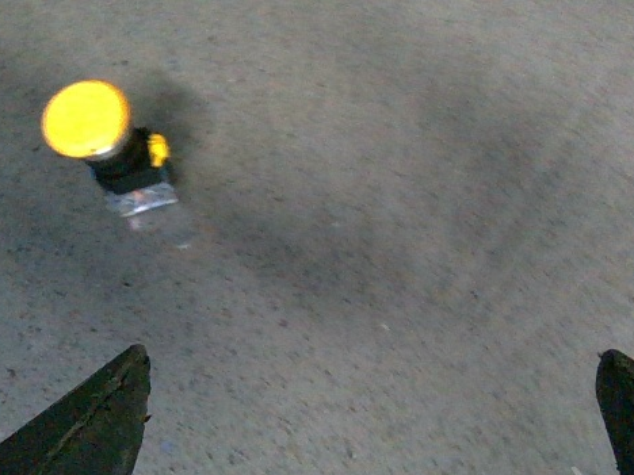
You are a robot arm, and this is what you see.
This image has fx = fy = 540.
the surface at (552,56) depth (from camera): 31.7 cm.
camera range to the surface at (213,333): 27.1 cm.
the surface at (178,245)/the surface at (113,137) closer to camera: The surface at (113,137).
